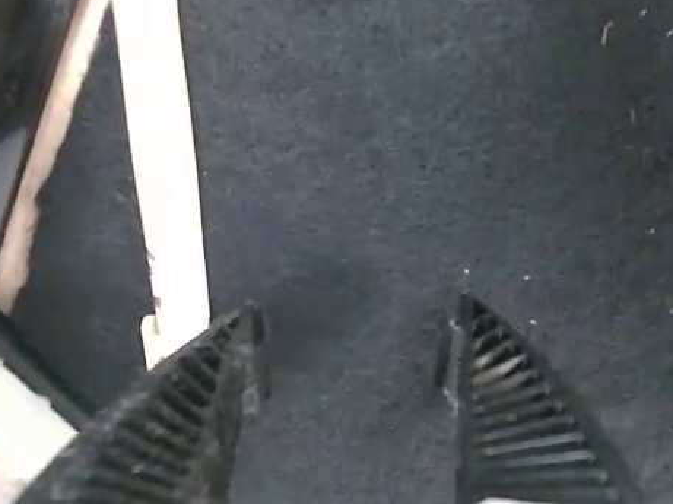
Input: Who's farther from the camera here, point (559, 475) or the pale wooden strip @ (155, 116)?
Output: pale wooden strip @ (155, 116)
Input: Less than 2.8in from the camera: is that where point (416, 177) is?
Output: no
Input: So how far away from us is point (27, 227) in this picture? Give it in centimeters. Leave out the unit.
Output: 13.6
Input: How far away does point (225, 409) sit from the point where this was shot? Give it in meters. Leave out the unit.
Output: 0.111
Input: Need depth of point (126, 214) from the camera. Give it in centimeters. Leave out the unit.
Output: 13.5
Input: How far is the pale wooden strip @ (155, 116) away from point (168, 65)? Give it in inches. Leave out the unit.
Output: 0.4
